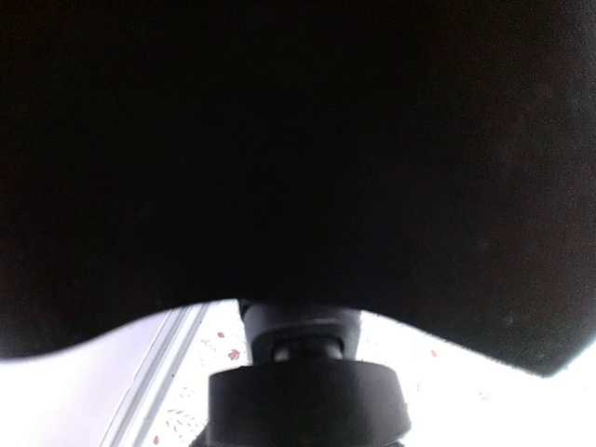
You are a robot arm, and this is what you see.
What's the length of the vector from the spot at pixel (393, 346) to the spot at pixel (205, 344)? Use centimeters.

17.3 cm

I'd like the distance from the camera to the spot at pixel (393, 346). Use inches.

10.4 in

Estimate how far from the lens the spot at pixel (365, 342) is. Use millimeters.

269 mm

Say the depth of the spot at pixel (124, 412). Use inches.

9.4 in

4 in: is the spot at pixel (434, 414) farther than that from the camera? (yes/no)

yes

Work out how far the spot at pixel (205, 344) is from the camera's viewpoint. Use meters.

0.272 m

